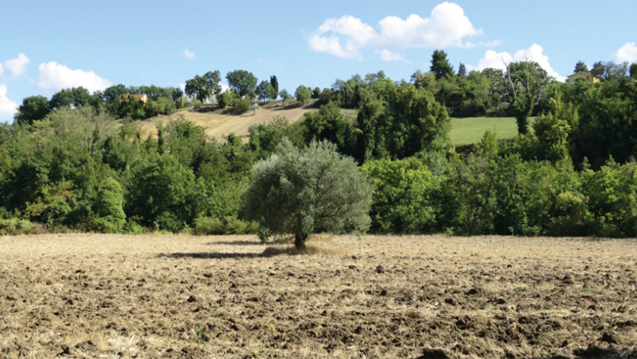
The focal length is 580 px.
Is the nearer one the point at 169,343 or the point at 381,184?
the point at 169,343

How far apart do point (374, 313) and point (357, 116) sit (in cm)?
6390

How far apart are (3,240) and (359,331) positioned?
3529 centimetres

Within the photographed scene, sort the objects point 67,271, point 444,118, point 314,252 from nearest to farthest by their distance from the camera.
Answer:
point 67,271
point 314,252
point 444,118

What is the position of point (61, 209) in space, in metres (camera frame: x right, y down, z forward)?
(-20.91, 2.45, 46.94)

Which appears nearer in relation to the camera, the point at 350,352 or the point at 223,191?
the point at 350,352

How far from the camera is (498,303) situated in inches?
510

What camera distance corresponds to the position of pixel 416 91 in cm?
7406

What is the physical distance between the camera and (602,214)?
3794 centimetres

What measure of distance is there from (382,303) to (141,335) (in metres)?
5.50

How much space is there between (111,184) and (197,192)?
7.08 meters

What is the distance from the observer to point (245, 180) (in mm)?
58719

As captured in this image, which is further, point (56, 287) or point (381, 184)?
point (381, 184)

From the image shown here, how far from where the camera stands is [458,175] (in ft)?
140

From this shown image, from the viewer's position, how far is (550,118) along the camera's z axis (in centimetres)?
6569

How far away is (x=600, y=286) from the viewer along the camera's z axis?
14867mm

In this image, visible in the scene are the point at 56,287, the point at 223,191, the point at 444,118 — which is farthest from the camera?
the point at 444,118

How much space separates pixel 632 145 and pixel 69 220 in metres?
54.8

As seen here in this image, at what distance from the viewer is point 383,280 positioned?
665 inches

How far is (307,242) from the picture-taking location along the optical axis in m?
33.3

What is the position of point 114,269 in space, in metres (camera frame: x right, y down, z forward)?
(-7.22, 3.18, 20.45)

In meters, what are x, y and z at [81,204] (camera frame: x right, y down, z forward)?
(-19.25, 2.04, 46.84)

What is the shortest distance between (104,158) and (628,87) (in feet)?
196
